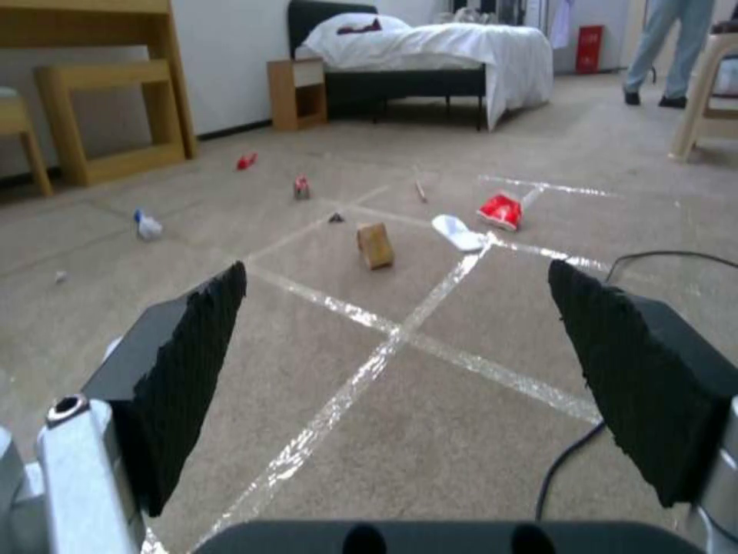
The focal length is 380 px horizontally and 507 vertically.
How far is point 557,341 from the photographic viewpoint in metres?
0.806

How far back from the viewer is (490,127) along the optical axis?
2.705 m

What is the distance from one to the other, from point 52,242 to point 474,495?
171.1 cm

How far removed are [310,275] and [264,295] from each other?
5.75 inches

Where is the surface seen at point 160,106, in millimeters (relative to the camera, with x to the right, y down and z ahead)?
(-1424, -855, 2498)

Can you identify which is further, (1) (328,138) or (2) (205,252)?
(1) (328,138)

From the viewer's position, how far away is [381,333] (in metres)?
0.868

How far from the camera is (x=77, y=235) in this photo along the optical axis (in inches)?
59.12

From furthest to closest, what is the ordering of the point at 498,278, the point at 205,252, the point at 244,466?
1. the point at 205,252
2. the point at 498,278
3. the point at 244,466

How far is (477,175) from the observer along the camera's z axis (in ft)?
6.000

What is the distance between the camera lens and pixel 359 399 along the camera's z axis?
70.6 centimetres

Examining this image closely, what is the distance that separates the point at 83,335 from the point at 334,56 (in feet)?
9.671

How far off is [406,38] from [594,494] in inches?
115.31

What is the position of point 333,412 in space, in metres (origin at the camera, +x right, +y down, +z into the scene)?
(-0.070, 0.188, 0.686)

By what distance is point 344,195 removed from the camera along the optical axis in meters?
1.711

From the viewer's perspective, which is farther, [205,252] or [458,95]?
[458,95]

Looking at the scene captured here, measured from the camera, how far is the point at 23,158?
2.221m

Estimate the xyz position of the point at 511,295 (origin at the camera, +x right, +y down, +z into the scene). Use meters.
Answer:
(0.362, 0.037, 0.965)

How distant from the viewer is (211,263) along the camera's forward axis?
4.040 ft

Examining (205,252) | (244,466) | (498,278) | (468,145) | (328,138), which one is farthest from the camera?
(328,138)

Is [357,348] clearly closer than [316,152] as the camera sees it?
Yes

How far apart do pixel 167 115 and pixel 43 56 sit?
0.673m

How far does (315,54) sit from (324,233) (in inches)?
101.03
